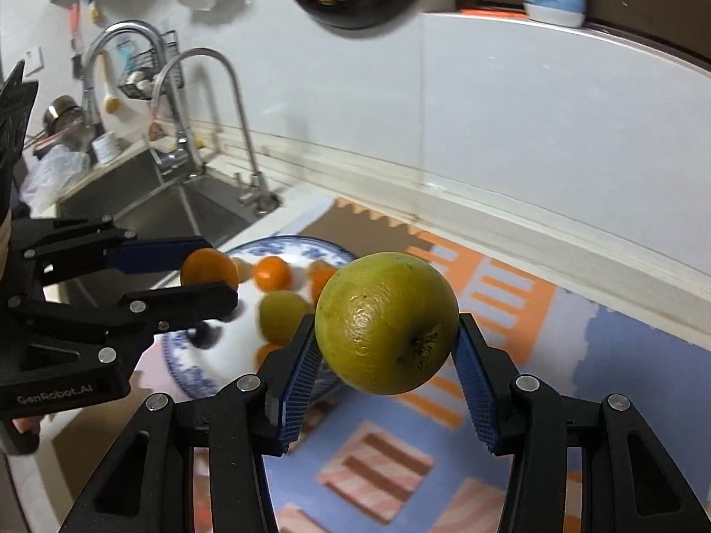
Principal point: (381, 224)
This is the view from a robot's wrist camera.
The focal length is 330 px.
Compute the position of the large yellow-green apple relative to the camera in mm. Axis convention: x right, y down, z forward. (0, 25, 95)
